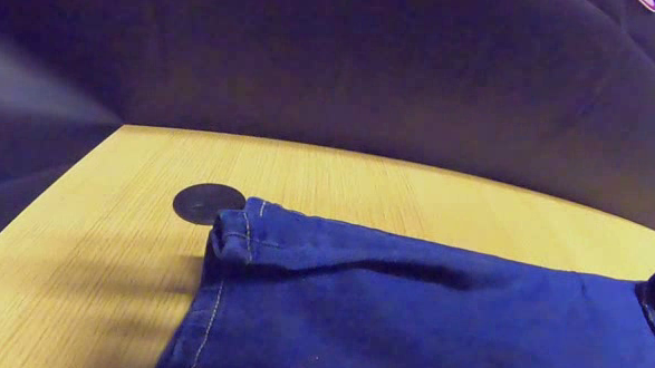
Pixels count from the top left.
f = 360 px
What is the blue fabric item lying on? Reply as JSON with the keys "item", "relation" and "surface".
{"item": "blue fabric item", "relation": "on", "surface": "wooden table"}
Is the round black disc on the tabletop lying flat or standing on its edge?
Lying flat
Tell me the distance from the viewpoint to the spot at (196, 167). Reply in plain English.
Relative to the camera, the spot at (196, 167) sits at a depth of 29.1 cm.
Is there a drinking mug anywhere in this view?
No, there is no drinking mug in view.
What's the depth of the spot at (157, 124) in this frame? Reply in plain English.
Looking through the camera, the spot at (157, 124) is about 34.1 cm away.
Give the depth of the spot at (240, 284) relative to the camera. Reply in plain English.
Looking through the camera, the spot at (240, 284) is about 18.4 cm away.
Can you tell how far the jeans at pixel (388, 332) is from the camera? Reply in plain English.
The jeans at pixel (388, 332) lie at roughly 17.6 cm from the camera.
